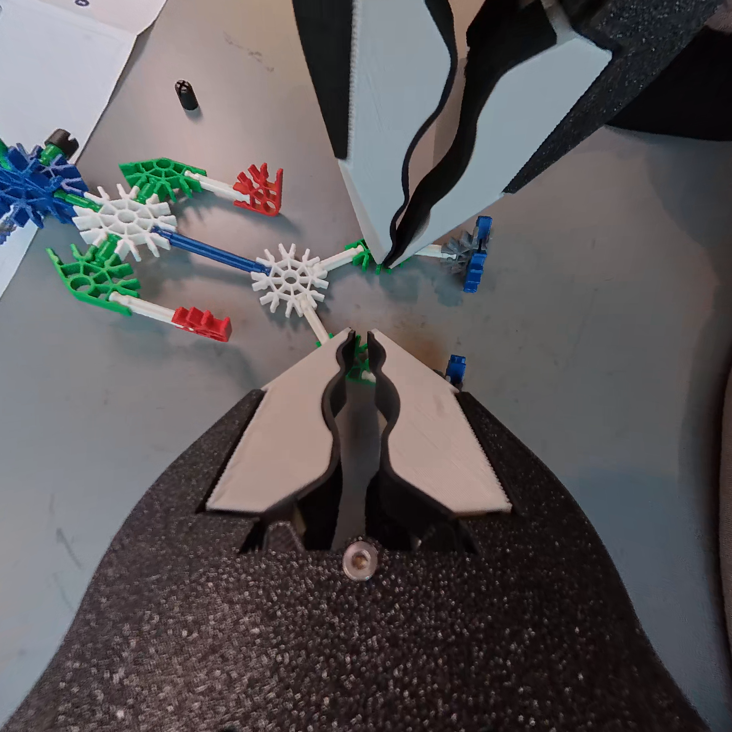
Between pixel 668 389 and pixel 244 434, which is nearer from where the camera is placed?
pixel 244 434

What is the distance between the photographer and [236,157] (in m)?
0.17

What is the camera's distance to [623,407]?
0.602 ft

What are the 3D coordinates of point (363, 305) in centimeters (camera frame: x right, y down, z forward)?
(-0.1, -3.3, 16.9)

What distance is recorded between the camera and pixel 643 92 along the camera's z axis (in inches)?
8.28

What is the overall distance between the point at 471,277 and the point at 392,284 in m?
0.04

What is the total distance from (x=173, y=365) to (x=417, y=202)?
0.13 meters

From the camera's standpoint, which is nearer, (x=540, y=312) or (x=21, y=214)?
(x=21, y=214)

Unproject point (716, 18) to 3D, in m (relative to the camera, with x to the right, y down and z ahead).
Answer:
(0.211, -0.210, 0.185)

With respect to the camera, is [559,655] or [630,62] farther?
[630,62]

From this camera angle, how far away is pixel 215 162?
0.17m

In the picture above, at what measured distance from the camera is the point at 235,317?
0.16 metres

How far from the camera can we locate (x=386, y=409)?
0.11 metres

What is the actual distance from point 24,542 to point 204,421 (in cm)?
7.9

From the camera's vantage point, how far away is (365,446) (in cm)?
15.5

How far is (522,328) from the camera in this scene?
0.18 m

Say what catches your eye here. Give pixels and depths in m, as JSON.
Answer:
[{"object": "spiky plastic rod-and-connector model", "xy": [291, 279], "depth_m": 0.161}, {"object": "scuffed grey table", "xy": [119, 435], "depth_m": 0.137}]

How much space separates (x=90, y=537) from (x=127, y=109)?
0.702 feet
